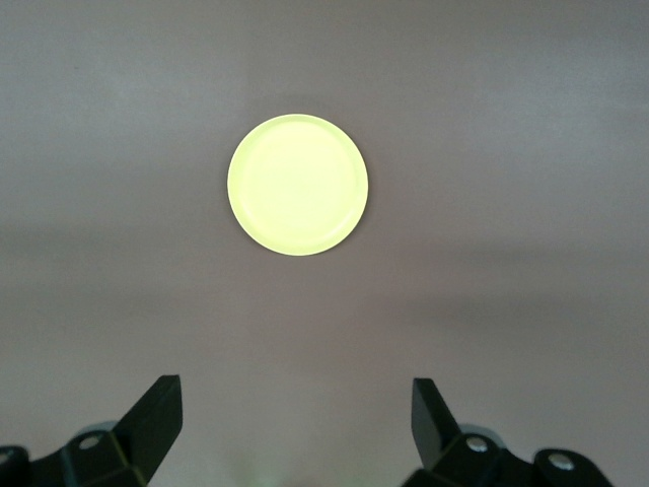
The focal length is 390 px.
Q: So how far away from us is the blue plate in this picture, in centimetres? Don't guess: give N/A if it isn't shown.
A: N/A
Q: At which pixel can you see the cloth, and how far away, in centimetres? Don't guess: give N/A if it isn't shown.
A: N/A
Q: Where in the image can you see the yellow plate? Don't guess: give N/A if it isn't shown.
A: (297, 185)
